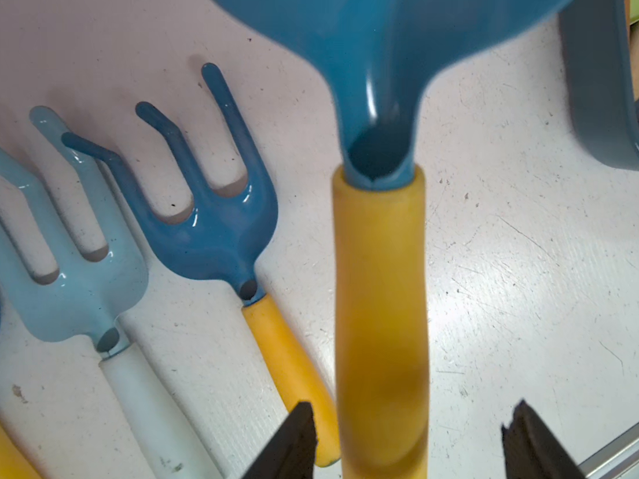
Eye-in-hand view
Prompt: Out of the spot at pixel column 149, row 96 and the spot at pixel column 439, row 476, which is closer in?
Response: spot at pixel column 149, row 96

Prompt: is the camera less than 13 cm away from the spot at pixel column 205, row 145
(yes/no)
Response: No.

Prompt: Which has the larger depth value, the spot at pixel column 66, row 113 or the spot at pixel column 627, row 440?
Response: spot at pixel column 627, row 440

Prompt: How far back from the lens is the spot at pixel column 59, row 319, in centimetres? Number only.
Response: 23.8

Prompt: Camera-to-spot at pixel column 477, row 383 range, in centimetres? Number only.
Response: 26.0

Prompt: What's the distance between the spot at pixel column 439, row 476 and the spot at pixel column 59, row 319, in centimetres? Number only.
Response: 24.4

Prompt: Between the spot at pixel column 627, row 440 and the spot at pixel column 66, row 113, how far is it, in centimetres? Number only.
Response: 42.5

